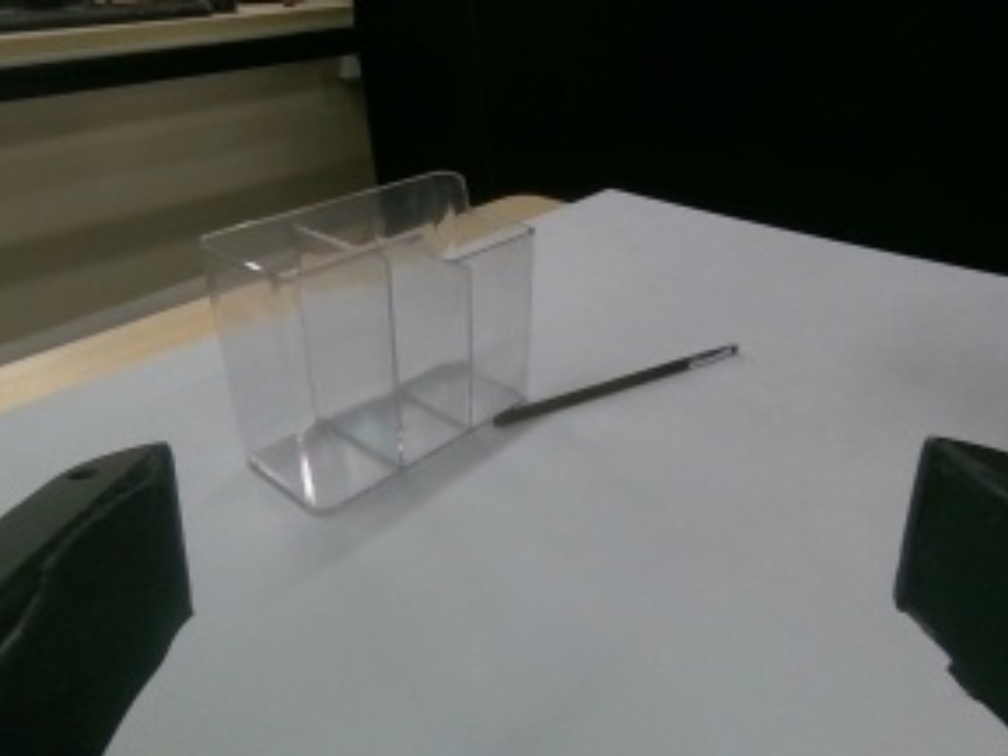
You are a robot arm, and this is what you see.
**Question:** From this photo, how wide is the organizer?
(A) 4.1 centimetres
(B) 7.3 centimetres
(C) 13.2 centimetres
(D) 23.8 centimetres
**Answer:** (C) 13.2 centimetres

**Question:** Need depth of the organizer from the camera.
(A) 54.6 centimetres
(B) 26.8 centimetres
**Answer:** (B) 26.8 centimetres

